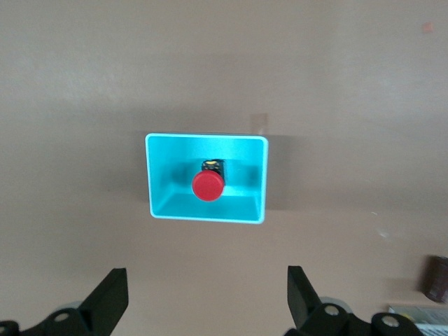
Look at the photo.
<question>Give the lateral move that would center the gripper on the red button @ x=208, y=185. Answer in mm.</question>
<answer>10 mm to the left.</answer>
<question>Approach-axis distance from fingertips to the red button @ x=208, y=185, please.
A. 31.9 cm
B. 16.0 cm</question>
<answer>B</answer>
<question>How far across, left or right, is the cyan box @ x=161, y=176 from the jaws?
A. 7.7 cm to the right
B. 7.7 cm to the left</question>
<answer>B</answer>
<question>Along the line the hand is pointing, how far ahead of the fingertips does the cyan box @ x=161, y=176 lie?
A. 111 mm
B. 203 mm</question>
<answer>B</answer>
